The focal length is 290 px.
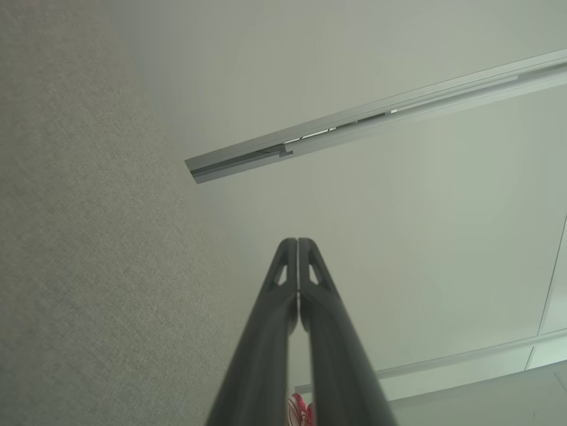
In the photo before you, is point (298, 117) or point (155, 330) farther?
point (298, 117)

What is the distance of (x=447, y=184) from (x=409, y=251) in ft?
0.78

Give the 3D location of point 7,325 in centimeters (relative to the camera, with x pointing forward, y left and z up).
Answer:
(14.3, 13.8, -5.6)

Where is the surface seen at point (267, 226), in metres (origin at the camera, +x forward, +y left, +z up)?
(0.839, 0.045, -0.038)

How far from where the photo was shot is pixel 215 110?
0.68 meters

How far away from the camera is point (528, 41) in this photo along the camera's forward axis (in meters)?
0.61

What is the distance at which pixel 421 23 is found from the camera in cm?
60.0

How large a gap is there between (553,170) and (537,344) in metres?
0.83

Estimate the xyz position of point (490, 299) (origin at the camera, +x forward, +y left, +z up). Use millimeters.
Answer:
(981, -759, -317)

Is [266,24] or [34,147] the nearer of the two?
[34,147]

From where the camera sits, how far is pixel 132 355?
0.21 metres

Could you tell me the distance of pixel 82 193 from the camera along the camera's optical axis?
213 mm

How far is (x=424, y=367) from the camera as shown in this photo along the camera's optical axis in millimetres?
1141

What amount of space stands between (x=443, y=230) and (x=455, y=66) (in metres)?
0.45

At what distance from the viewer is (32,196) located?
0.577 ft

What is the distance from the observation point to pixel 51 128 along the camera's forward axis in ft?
0.67

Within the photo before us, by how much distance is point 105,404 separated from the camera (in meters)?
0.18

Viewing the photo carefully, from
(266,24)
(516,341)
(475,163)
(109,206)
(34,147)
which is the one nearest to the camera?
(34,147)

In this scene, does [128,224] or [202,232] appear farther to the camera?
[202,232]

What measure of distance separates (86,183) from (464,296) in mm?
1139

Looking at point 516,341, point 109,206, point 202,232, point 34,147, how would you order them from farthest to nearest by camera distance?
1. point 516,341
2. point 202,232
3. point 109,206
4. point 34,147

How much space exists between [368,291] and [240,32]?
2.683 ft

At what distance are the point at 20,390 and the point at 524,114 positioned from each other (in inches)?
39.08
